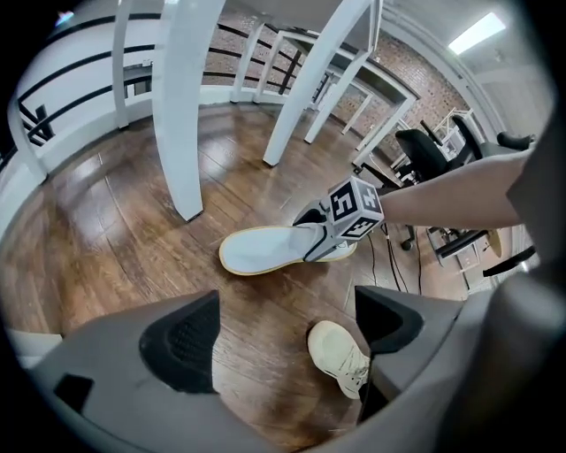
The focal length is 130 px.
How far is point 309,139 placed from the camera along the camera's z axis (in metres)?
0.885

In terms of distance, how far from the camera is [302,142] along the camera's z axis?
33.30 inches

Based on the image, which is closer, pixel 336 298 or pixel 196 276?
pixel 196 276

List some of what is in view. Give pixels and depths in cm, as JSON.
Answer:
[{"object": "slipper", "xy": [265, 250], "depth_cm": 28.8}]

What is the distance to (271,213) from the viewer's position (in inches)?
15.94

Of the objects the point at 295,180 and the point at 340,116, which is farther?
the point at 340,116

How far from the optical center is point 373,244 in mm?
558

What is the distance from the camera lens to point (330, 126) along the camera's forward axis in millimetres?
1730

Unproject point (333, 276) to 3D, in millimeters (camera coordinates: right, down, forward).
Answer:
(147, 155, 378)

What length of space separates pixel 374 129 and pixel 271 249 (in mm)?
1998

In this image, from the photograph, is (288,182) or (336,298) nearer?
(336,298)

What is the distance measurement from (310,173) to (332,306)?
0.576 m

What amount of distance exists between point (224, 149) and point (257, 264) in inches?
18.67

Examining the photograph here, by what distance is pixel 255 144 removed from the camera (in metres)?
0.579

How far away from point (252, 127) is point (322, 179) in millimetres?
508

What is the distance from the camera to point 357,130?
8.814ft

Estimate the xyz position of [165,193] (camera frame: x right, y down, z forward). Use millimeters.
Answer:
(-324, -87, 289)

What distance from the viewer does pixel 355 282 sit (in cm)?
40.0
